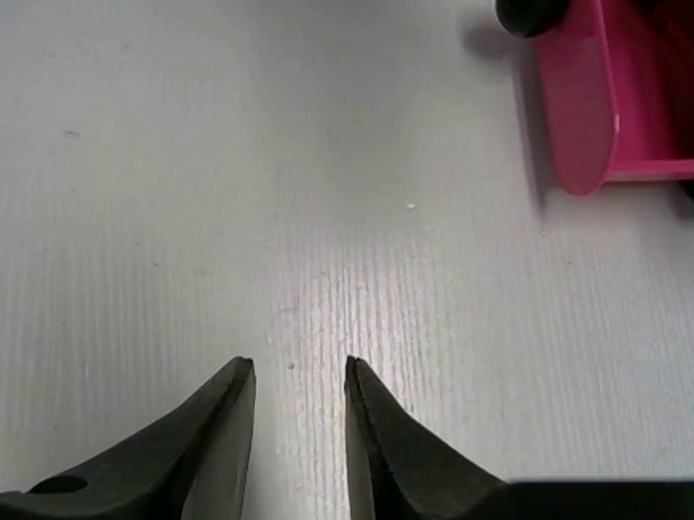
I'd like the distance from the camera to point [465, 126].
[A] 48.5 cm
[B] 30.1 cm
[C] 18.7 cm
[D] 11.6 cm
[B]
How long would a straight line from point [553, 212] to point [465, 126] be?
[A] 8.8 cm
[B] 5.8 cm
[B]
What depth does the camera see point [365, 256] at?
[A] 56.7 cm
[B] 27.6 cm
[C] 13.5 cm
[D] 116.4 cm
[B]
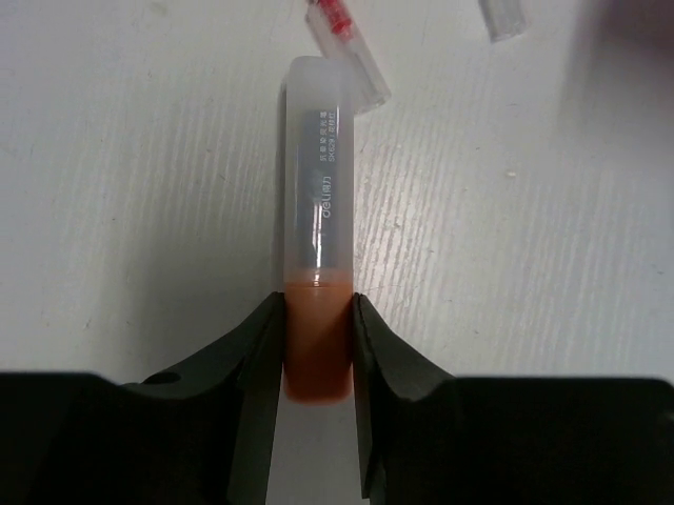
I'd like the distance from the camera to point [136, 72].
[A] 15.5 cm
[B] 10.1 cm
[A]
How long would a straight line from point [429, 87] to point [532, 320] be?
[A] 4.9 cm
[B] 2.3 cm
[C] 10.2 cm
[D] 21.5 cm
[C]
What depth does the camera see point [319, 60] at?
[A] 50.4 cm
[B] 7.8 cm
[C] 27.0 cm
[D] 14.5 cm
[D]
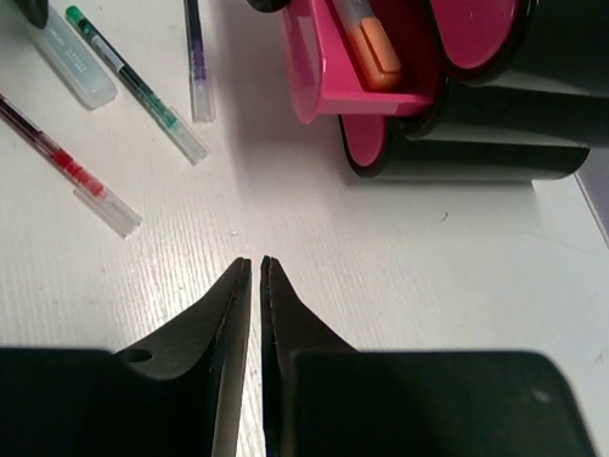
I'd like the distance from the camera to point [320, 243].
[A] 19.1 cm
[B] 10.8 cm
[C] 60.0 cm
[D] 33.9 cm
[D]
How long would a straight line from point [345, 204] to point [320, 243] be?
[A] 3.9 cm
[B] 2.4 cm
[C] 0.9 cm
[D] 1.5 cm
[A]
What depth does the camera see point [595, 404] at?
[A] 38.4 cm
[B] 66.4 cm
[A]
